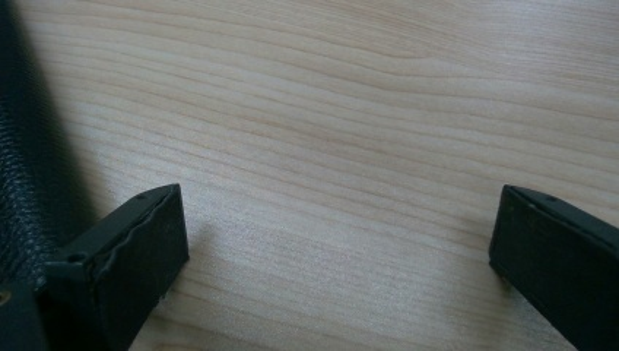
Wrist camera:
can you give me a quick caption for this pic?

a robot gripper's view of a mostly bare surface with light wood grain.

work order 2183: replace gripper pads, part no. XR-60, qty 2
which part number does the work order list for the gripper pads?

the part number listed is XR-60.

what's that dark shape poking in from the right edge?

it's one of the gripper's black fingers.

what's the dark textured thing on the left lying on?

on the light wood-grain surface

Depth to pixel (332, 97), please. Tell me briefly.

Close to 4.8 in.

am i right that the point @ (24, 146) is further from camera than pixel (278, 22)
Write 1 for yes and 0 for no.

0

